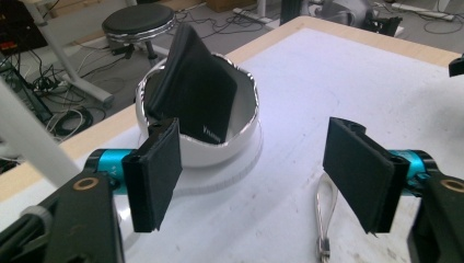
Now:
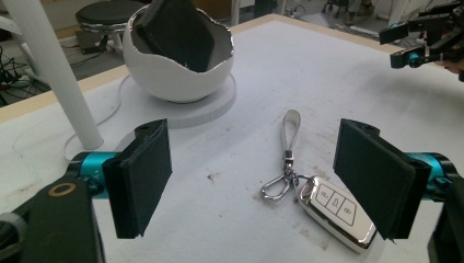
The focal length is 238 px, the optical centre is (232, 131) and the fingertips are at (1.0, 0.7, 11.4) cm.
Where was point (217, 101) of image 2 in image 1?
[241, 159]
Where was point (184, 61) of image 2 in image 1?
[202, 124]
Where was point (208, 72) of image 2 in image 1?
[228, 143]
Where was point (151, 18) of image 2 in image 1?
[162, 94]
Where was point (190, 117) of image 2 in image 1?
[212, 184]
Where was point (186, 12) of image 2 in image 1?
[203, 65]
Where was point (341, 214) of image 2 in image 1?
out of view
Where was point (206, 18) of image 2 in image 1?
[225, 62]
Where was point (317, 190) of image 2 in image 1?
out of view
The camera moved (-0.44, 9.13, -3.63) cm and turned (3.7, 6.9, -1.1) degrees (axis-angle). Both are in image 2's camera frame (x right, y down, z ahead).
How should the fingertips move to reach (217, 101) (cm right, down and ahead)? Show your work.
In image 1: (241, 159)
Lens distortion: small
Corrected for the turn = (241, 159) rotated by (-3.7, -6.9, 1.1) degrees = (212, 175)
Disparity in y = 175 − 101 = 74 px
Pixels from centre = 175 − 131 = 44 px
Depth = (focal length × move down − pixels from centre × move ahead) ÷ disparity = (238 × 9.13 − 44 × (-3.63)) ÷ 74 = (2172.94 − (-159.72)) ÷ 74 = 2332.66 ÷ 74 = 31.5 cm
Right of the camera = (x − centre x) × depth ÷ focal length = (217 − 232) × 31.5 ÷ 238 = -2.0 cm
Down from the camera = (y − centre y) × depth ÷ focal length = (101 − 131) × 31.5 ÷ 238 = -4.0 cm
Offset = (right, down, depth) − fingertips = (-2.0, -4.0, 31.5) − (1.0, 0.7, 11.4) = (-3.0, -4.7, 20.1) cm
If I closed now, would that point be between the fingertips? no
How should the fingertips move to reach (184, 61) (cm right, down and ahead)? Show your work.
In image 1: (202, 124)
Lens distortion: small
Corrected for the turn = (202, 124) rotated by (-3.7, -6.9, 1.1) degrees = (172, 139)
Disparity in y = 139 − 61 = 78 px
Pixels from centre = 139 − 131 = 8 px
Depth = (focal length × move down − pixels from centre × move ahead) ÷ disparity = (238 × 9.13 − 8 × (-3.63)) ÷ 78 = (2172.94 − (-29.04)) ÷ 78 = 2201.98 ÷ 78 = 28.2 cm
Right of the camera = (x − centre x) × depth ÷ focal length = (184 − 232) × 28.2 ÷ 238 = -5.7 cm
Down from the camera = (y − centre y) × depth ÷ focal length = (61 − 131) × 28.2 ÷ 238 = -8.3 cm
Offset = (right, down, depth) − fingertips = (-5.7, -8.3, 28.2) − (1.0, 0.7, 11.4) = (-6.7, -9.0, 16.8) cm
If I closed now, would that point be between the fingertips? no
